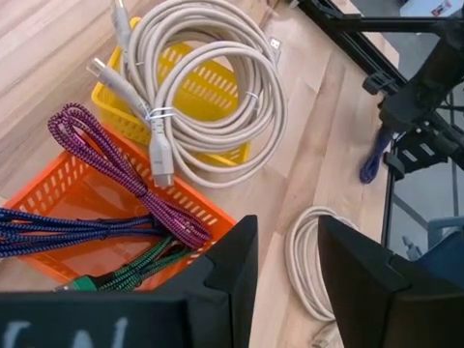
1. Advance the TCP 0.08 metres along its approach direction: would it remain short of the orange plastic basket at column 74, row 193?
Yes
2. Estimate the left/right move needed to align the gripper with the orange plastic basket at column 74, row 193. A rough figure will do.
Left 0.18 metres
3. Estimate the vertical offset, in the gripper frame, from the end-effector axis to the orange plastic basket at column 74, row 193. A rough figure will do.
Down 0.05 metres
